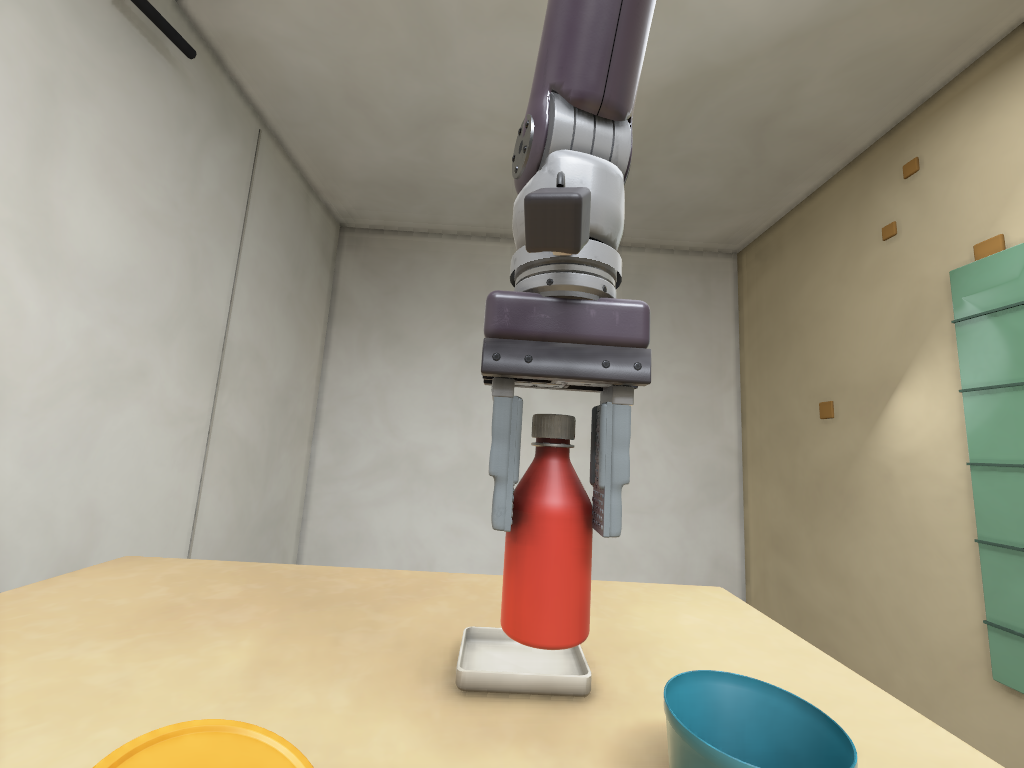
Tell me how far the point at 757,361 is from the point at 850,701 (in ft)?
7.446

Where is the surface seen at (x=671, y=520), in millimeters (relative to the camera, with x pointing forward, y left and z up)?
(2352, -911, -780)

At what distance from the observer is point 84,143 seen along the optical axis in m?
1.023

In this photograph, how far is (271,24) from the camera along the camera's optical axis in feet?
4.322

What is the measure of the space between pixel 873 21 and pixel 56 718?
6.907 feet

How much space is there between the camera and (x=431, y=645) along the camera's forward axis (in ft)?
1.424

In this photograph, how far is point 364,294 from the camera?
2499 mm

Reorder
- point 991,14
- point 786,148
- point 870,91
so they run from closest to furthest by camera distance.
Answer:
1. point 991,14
2. point 870,91
3. point 786,148

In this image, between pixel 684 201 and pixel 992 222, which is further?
pixel 684 201

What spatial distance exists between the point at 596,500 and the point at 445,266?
8.113ft

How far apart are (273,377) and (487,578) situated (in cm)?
169.4

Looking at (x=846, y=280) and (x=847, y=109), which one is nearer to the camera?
(x=847, y=109)

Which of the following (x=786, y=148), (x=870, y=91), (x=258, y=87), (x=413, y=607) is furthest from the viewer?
(x=786, y=148)

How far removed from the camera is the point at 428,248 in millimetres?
2554

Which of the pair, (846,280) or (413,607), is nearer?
(413,607)

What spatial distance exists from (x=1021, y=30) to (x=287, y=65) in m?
2.282

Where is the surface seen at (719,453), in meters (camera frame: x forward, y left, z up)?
(2.417, -1.218, -0.408)

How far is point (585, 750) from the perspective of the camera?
0.968 feet

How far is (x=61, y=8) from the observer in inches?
37.57

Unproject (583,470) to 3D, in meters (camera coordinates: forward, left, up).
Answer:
(2.380, -0.413, -0.500)

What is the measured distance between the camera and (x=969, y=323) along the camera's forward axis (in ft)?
4.114

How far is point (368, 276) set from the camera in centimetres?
251.6

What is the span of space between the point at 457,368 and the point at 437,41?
1509mm
